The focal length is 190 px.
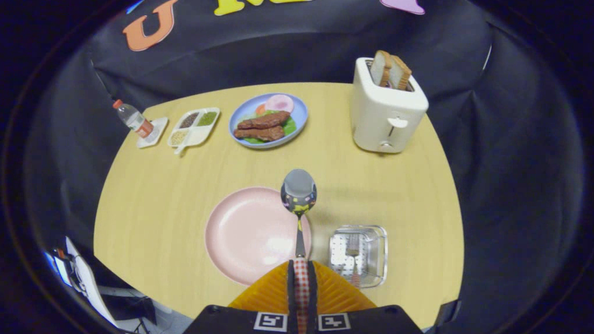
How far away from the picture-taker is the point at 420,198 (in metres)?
0.320

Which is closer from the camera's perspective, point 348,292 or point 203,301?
point 348,292

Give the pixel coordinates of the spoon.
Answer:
(299, 196)

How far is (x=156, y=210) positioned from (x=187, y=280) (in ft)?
0.696

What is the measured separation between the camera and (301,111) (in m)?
0.455

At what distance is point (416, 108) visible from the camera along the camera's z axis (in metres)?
0.252

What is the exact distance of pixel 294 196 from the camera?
16.0cm

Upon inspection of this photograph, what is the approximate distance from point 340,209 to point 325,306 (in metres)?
0.270

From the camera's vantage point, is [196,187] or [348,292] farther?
[196,187]

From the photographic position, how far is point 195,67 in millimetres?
540

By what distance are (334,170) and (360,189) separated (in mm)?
70

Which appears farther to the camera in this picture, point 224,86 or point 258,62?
point 224,86

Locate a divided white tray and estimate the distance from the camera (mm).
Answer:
(193,127), 466 mm

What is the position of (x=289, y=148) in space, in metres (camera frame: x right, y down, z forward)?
(-0.016, -0.046, 0.415)

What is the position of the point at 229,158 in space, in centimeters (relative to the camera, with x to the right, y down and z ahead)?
(-15.7, -2.5, 41.6)

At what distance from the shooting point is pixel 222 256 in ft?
0.929

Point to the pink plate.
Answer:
(244, 234)

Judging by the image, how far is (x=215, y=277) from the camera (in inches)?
10.36

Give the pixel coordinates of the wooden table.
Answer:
(163, 201)

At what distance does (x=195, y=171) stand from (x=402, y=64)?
1.703 feet

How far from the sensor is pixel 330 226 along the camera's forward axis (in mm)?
312

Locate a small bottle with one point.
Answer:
[133, 119]

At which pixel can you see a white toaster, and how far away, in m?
(387,108), 0.268 m
